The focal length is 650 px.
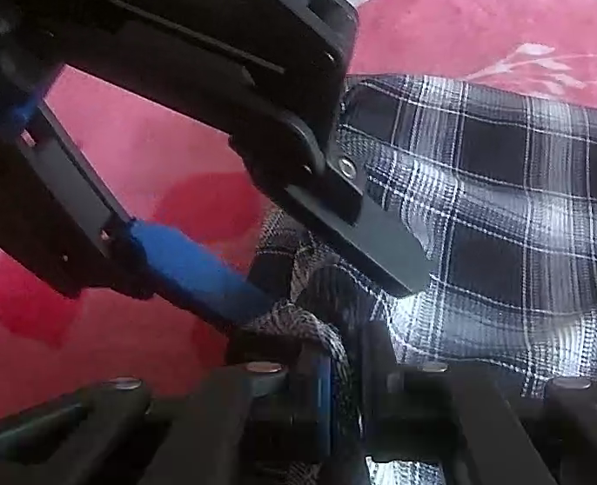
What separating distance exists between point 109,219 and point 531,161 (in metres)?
0.174

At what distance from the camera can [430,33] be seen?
36.4 cm

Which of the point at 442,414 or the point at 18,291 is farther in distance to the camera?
the point at 18,291

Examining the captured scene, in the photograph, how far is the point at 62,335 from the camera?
0.734 ft

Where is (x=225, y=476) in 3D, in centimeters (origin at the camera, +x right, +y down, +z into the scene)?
(-0.9, 2.7, 7.2)

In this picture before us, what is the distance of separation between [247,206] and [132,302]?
6.5cm

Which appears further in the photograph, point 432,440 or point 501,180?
point 501,180

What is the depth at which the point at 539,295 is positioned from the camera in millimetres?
214

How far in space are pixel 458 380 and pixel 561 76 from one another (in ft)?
0.936

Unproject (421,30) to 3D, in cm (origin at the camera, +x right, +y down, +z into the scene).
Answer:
(7.2, -12.5, 36.6)

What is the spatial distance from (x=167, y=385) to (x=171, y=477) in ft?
0.476

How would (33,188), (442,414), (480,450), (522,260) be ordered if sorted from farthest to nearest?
1. (522,260)
2. (33,188)
3. (442,414)
4. (480,450)

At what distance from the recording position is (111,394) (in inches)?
3.55

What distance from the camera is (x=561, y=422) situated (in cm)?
8.3

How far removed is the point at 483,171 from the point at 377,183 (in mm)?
51

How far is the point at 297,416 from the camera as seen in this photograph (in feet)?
0.316

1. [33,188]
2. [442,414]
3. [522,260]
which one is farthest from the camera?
[522,260]

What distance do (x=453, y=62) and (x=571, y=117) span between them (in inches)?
3.45

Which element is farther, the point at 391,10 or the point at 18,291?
the point at 391,10

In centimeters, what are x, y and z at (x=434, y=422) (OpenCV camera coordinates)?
(2.1, 2.8, 9.7)

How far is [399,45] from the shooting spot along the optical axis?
0.353 meters

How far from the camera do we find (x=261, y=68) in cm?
12.5

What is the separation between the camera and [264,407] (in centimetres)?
9.8
